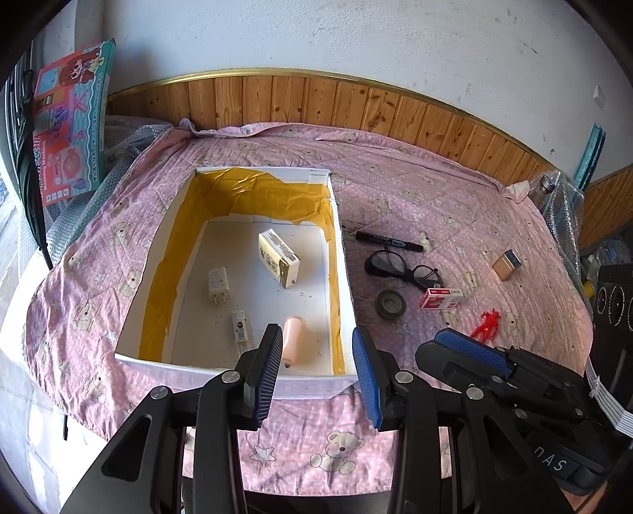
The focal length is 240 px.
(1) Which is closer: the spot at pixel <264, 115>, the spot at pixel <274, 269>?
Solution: The spot at pixel <274, 269>.
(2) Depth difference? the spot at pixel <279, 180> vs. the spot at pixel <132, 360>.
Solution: 8 inches.
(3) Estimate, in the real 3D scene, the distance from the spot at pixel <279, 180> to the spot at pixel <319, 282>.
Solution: 7 inches.
